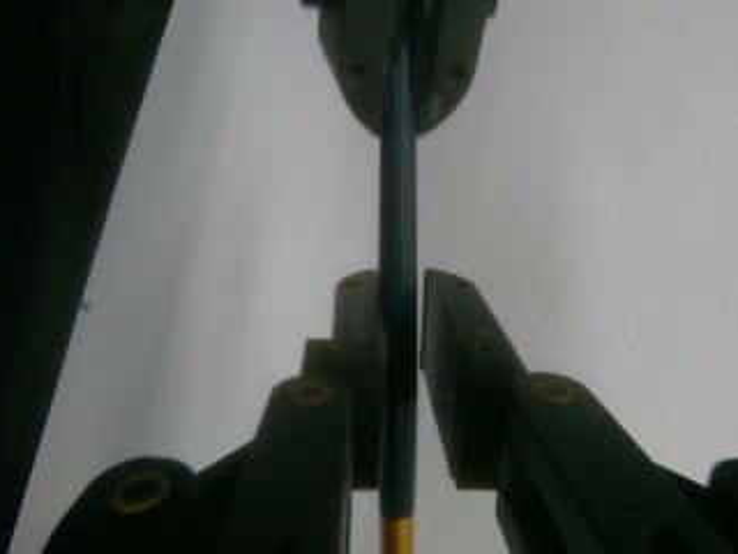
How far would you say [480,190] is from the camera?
236 millimetres

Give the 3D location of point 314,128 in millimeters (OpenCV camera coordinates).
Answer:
(-23, -62, 208)

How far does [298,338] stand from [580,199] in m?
0.161

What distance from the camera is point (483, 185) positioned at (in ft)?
0.777

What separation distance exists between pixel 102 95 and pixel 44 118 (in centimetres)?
2.2

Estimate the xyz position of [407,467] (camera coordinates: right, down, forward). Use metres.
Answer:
(0.007, 0.036, 0.095)

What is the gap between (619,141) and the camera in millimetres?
272

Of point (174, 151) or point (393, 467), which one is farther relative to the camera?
point (174, 151)

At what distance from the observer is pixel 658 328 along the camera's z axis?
268mm

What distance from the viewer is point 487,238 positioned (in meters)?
0.234

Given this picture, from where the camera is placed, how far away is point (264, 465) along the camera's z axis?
0.172 ft

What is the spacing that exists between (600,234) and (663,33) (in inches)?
5.31

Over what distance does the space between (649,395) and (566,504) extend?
248 mm

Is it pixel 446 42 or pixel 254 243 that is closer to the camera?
pixel 446 42

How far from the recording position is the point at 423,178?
22.5cm

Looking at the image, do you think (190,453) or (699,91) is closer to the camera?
(190,453)

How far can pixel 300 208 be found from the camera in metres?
0.203
